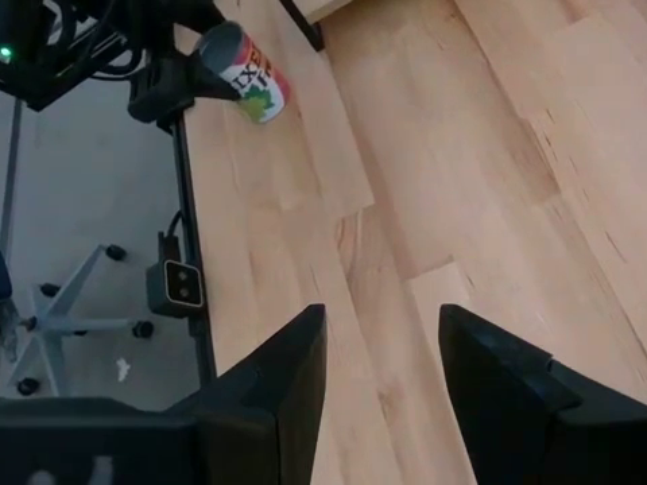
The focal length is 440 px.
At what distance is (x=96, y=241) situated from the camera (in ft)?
6.18

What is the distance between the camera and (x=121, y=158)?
6.520 feet

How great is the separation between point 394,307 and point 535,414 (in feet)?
0.98

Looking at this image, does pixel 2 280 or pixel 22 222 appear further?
pixel 22 222

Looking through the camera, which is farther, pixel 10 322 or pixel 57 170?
pixel 57 170

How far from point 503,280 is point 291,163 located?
0.24 meters

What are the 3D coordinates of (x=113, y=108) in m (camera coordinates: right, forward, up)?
(-0.999, 2.148, 0.643)

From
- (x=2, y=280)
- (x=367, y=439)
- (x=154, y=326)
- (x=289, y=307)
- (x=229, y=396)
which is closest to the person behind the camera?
(x=229, y=396)

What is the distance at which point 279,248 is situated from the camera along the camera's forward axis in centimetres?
42.6

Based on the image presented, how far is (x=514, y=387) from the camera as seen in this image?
0.218ft

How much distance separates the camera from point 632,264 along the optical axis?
287 millimetres

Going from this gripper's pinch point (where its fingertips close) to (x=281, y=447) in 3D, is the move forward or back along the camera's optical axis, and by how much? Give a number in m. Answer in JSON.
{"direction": "back", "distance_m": 0.047}

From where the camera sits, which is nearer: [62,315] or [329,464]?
[329,464]

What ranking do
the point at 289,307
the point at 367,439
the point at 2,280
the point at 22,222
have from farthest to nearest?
the point at 22,222 > the point at 2,280 > the point at 289,307 > the point at 367,439

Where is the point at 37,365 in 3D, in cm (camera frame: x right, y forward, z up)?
(-107.5, 169.1, -46.4)

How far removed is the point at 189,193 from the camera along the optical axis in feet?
1.67

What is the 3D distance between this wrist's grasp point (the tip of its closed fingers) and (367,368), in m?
0.26

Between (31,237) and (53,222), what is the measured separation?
14.7 cm

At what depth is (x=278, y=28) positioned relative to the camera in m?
0.53

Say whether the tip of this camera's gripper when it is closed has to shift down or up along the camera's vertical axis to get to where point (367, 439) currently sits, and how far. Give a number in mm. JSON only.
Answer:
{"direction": "down", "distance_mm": 133}

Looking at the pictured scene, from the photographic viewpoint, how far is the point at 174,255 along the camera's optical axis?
17.60 inches

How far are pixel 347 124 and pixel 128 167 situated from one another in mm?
1752

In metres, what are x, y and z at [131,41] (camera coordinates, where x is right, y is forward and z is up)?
(-0.162, 0.380, 0.171)

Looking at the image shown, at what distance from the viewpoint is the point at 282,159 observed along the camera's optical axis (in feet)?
1.51

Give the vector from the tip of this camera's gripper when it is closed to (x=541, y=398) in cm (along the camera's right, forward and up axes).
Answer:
(1.4, -4.8, -0.3)

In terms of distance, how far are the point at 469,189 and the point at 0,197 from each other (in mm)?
2713
